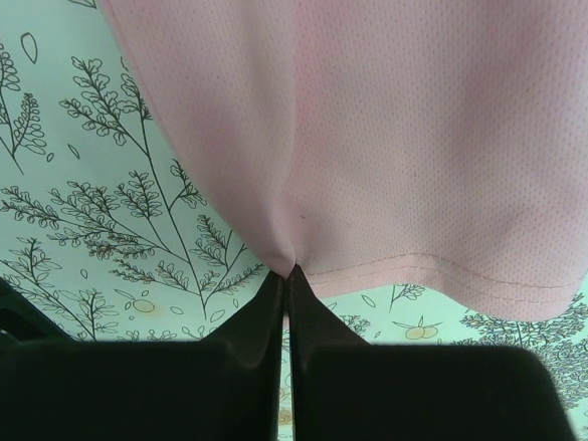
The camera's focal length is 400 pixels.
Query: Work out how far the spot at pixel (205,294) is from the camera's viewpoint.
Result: 16.2 cm
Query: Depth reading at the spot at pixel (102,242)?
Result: 13.9 cm
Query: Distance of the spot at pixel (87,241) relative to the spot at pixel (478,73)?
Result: 13.3 cm
